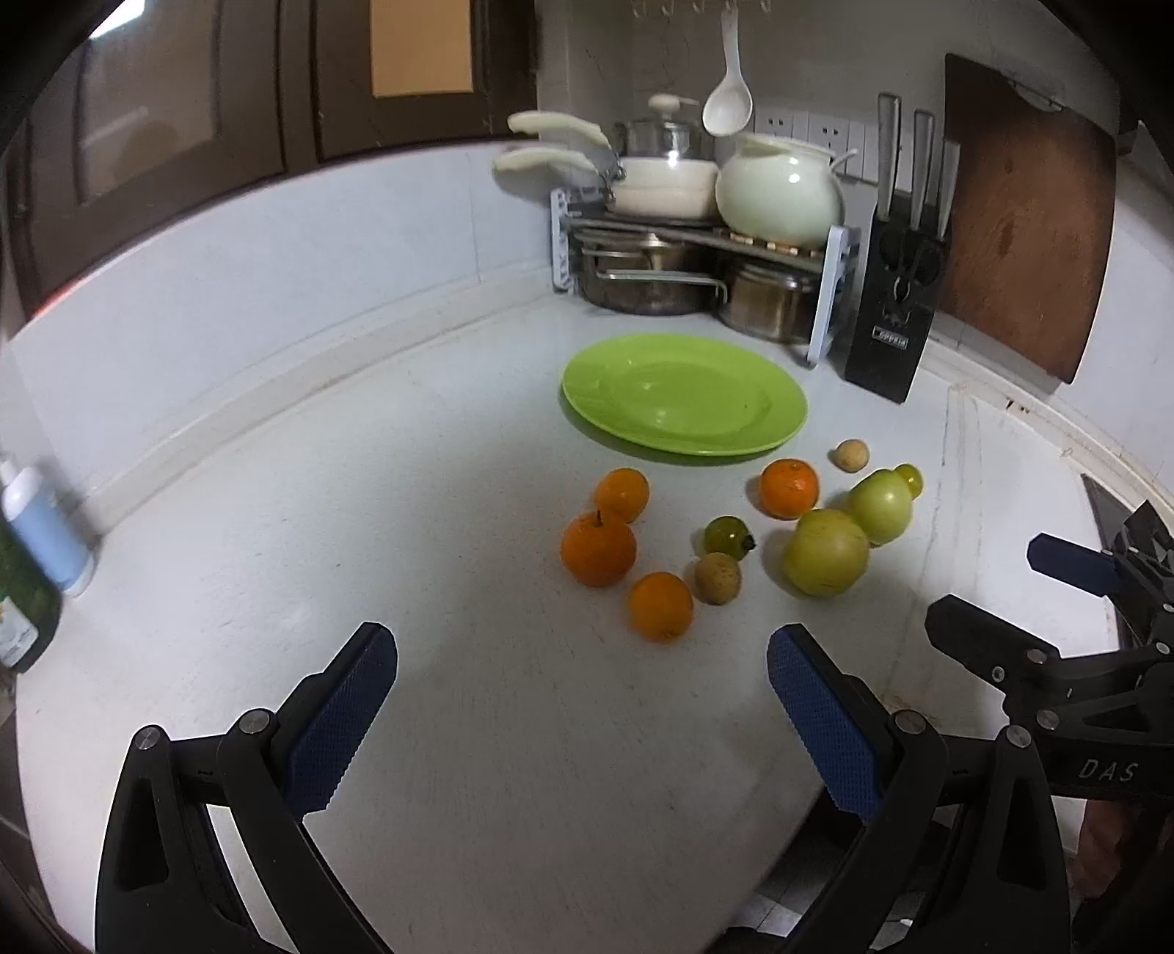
Suppose a detector swapped the horizontal pixel positions of the small orange at pixel (658, 601) and the black knife block at pixel (907, 263), with x growing rightward. Would the x-value it gives the black knife block at pixel (907, 263) be too large or too small? too small
Using screen coordinates where y increases downward, is the dy needed to move a cursor from the small orange at pixel (658, 601) to the black knife block at pixel (907, 263) positive or negative? negative
After a horizontal mirror of the image, is the black knife block at pixel (907, 263) found to the right or left of the small orange at pixel (658, 601)? left
If pixel size alone were used to judge real size, would that method underestimate or overestimate the black knife block at pixel (907, 263) relative to the small orange at pixel (658, 601)? underestimate
